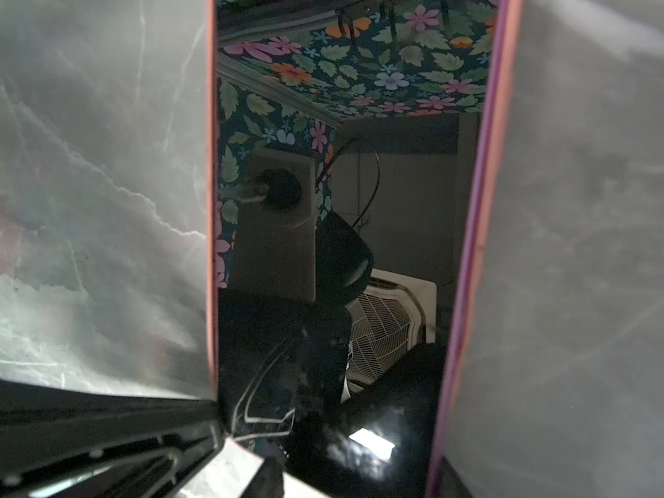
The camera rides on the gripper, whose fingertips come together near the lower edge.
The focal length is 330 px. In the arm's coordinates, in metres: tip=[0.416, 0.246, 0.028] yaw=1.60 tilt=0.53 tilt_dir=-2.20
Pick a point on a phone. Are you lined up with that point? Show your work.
Phone: pixel (363, 87)
Spot straight below the gripper: (357, 454)
Offset right in the picture ~ 0.001 m
Offset up in the picture ~ 0.099 m
Picture right, in the arm's axes = (cos(yaw), sin(yaw)) = (cos(1.60), sin(1.60)) = (-0.029, 1.000)
Picture up, in the arm's axes = (-sin(yaw), cos(yaw)) = (-1.000, -0.029)
Move = offset right * picture right + offset up * picture up = 0.001 * (-0.029, 1.000) + 0.099 * (-1.000, -0.029) = (-0.099, -0.002) m
New position = tip + move = (0.416, 0.246) + (-0.099, -0.002) = (0.317, 0.244) m
Length of the move = sqrt((-0.099)**2 + (-0.002)**2) = 0.099 m
Lined up (within 0.02 m)? 0.099 >= 0.02, so no
